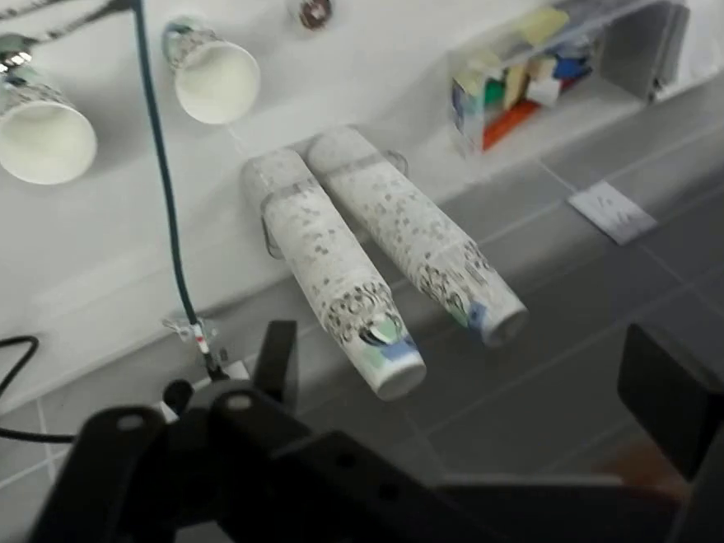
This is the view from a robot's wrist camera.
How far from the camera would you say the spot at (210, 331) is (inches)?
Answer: 27.9 in
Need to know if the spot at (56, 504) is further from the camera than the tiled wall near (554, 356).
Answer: nope
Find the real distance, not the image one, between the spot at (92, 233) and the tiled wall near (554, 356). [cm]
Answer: 61.7 cm
